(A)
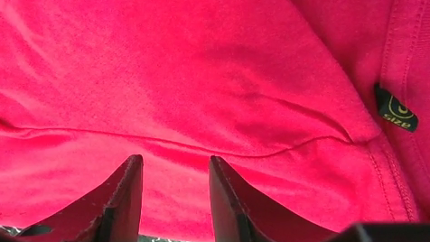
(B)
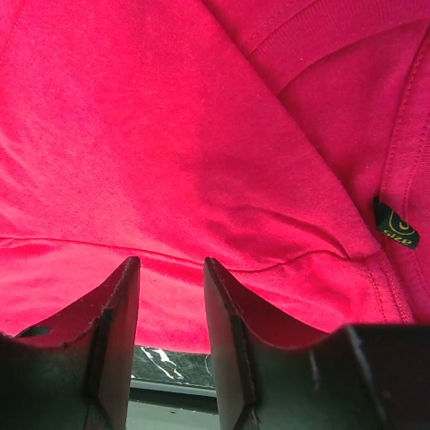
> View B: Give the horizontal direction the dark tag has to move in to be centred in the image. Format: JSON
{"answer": "left"}
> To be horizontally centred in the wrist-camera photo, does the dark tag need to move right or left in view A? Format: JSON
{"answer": "left"}
